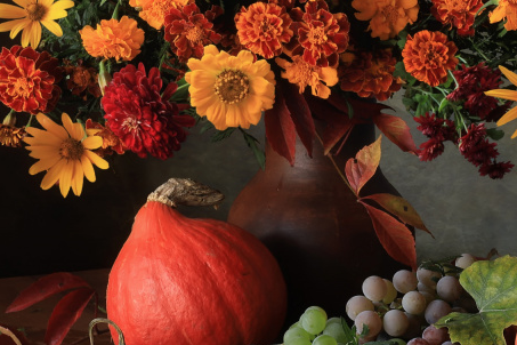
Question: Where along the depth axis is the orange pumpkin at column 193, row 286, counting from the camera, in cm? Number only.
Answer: 123.8

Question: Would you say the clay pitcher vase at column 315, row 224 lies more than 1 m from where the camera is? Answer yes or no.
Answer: yes

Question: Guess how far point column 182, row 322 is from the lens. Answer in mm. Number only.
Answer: 1236

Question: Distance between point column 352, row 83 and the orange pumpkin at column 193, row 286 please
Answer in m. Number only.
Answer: 0.199

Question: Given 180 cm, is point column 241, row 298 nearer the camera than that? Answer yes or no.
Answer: yes

